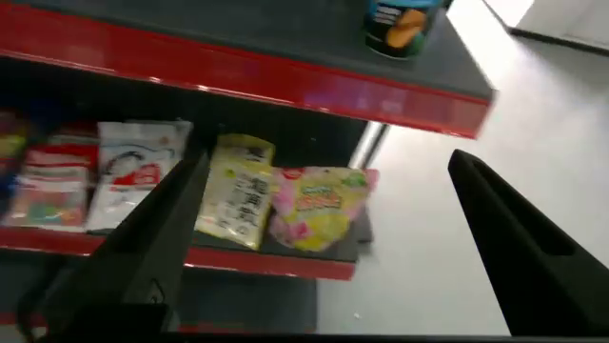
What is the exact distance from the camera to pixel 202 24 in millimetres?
271

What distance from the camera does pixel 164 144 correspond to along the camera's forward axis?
2.117 feet

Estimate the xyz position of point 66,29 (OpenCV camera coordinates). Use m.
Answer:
(-0.188, -0.114, 0.243)

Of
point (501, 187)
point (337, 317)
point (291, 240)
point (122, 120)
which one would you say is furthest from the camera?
point (337, 317)

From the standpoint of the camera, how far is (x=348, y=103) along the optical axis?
288mm

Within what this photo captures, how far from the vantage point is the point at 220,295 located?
91.7cm

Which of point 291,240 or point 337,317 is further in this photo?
point 337,317

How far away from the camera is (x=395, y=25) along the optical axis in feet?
0.916

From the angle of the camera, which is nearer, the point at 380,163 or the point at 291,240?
the point at 291,240

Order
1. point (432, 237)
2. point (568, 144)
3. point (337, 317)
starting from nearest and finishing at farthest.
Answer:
point (337, 317) → point (432, 237) → point (568, 144)

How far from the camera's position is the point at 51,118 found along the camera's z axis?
662mm

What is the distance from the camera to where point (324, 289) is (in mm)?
1174

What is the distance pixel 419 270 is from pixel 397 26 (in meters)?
1.230

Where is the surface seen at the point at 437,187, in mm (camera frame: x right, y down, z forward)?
(670, 69, 1577)

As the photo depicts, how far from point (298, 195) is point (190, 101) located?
1.173ft

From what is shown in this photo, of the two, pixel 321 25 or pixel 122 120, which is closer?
pixel 321 25

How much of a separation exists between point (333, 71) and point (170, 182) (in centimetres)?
20.9

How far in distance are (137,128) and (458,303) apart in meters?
1.318

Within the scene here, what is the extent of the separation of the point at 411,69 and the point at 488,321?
134.9 centimetres

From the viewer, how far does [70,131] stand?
66.8cm

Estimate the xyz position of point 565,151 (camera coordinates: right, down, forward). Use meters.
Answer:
(1.664, -0.147, 1.986)

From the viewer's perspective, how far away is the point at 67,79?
655 millimetres

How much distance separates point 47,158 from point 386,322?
1145 mm
